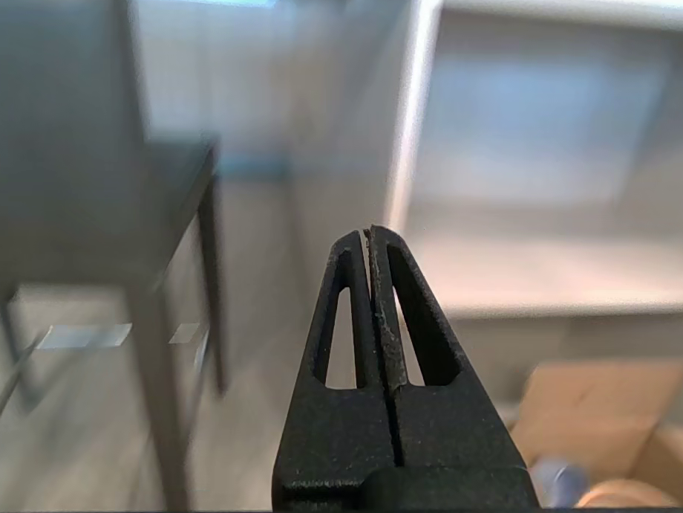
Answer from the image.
Quick one: point [134, 263] or point [223, 414], which is farther out from the camera?
point [223, 414]
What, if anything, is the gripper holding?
The gripper is holding nothing, and its fingers are closed together.
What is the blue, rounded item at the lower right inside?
It is inside an open cardboard box.
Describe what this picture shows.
A black two-fingered gripper points into a blurry room with a dark chair on the left, a pale shelf on the right and an open cardboard box at the lower right.
